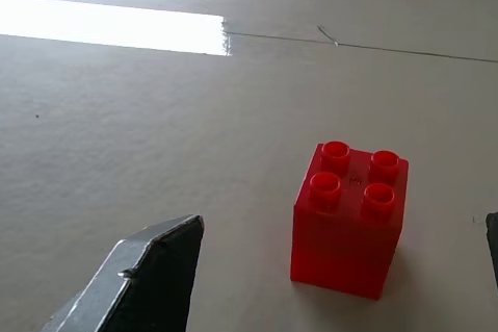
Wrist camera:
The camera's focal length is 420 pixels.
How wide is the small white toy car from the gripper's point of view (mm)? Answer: No small white toy car in view.
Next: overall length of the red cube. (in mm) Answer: 45 millimetres.
